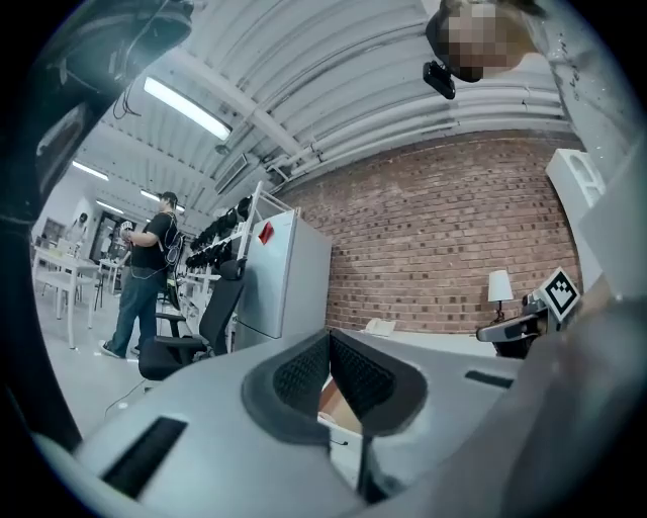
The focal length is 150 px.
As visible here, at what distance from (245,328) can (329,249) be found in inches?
37.26

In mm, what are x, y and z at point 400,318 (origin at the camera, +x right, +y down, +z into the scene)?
(544, 439, 990)

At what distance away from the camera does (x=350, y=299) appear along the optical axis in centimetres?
125.0

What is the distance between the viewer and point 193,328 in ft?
5.19

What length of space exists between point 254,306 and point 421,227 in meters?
1.38

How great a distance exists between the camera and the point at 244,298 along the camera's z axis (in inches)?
42.02

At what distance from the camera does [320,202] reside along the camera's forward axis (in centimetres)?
175.9

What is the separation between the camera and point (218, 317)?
31.76 inches

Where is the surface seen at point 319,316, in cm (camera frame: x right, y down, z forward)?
(-4.2, 47.8, 119.0)

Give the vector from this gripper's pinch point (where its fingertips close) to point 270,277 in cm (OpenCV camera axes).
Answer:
(-36.3, 8.0, 84.5)

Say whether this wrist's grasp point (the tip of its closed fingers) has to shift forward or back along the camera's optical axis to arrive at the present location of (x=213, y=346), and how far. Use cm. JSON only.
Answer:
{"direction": "forward", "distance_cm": 58.9}

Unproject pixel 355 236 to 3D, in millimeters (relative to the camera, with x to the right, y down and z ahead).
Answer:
(279, -195, 1386)

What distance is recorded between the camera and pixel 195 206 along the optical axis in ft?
10.75

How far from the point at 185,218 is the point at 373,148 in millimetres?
5434

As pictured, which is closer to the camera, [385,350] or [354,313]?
[385,350]

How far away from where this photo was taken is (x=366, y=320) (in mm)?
1126

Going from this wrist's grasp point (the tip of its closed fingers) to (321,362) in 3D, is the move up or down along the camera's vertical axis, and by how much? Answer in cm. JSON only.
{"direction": "down", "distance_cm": 1.9}

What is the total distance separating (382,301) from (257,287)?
0.93 meters

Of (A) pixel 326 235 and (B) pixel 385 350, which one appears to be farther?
(A) pixel 326 235

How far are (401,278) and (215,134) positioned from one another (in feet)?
7.64

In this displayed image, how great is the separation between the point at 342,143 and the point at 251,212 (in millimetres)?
1302

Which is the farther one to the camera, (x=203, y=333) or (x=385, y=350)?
(x=203, y=333)

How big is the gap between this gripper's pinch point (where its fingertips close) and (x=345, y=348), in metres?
0.02

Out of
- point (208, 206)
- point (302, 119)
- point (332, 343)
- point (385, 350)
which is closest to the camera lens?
point (385, 350)

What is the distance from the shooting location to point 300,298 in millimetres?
1016

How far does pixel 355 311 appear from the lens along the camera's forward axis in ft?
3.93

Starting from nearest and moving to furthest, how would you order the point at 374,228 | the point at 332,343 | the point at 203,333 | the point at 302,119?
the point at 332,343, the point at 203,333, the point at 374,228, the point at 302,119
